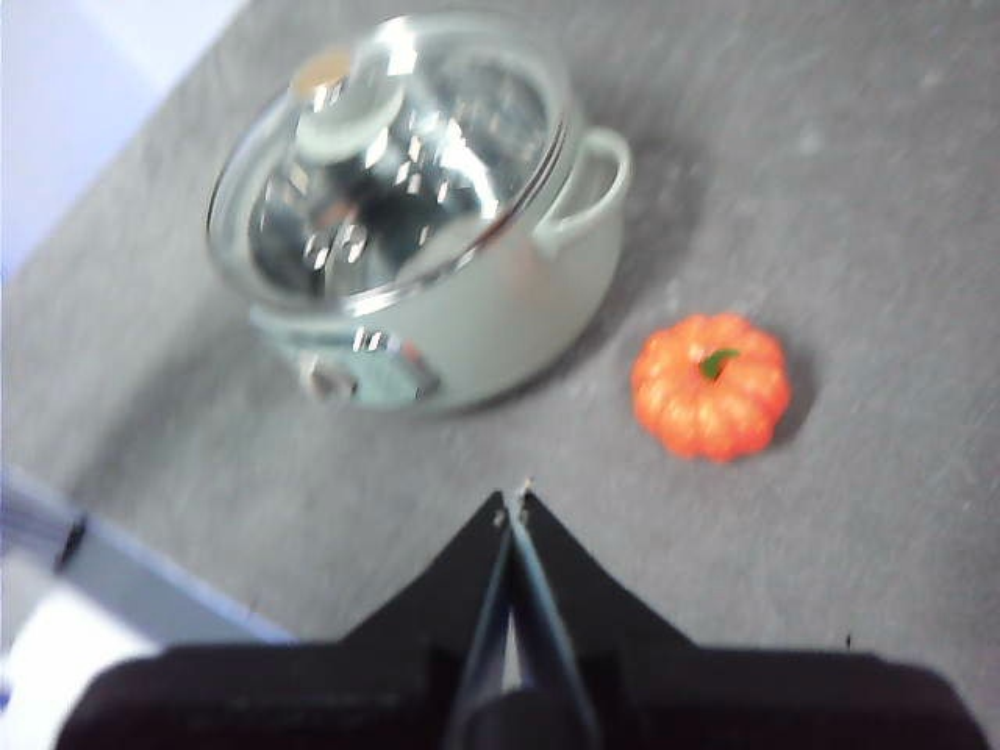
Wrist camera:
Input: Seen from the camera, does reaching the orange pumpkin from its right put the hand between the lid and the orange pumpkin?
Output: No
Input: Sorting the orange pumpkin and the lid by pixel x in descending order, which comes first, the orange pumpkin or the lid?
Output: The orange pumpkin
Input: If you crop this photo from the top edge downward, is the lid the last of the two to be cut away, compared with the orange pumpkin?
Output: No
